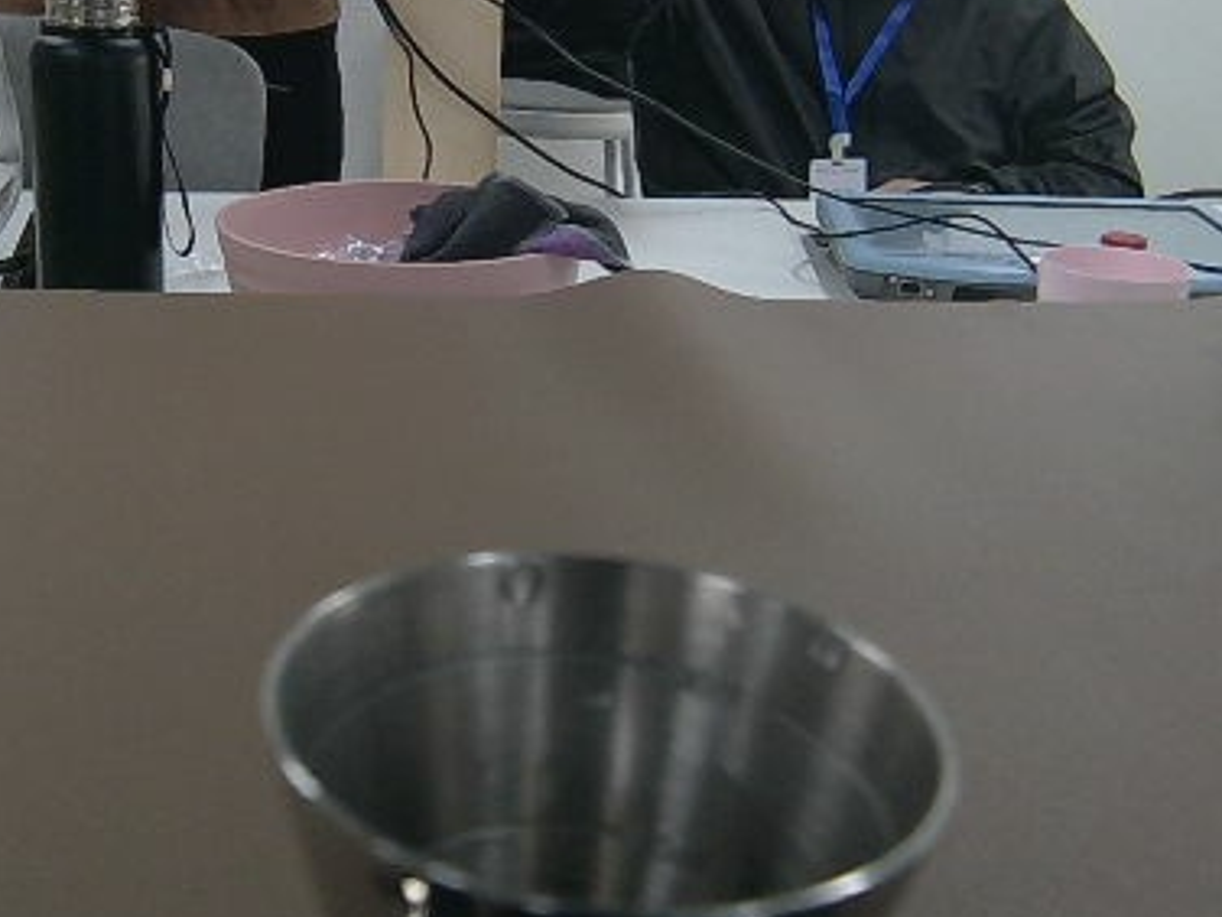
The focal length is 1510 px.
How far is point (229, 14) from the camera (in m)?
1.564
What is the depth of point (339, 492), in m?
0.431
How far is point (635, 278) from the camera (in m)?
0.623
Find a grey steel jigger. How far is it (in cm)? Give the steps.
Pixel: (622, 801)
Edges: (300, 822), (944, 822)
Apparent span = 944 - 300 = 644 px
Real span ≈ 8.5 cm
Distance from the camera = focal length * real span / apparent span = 1510 * 8.5 / 644 = 19.9 cm
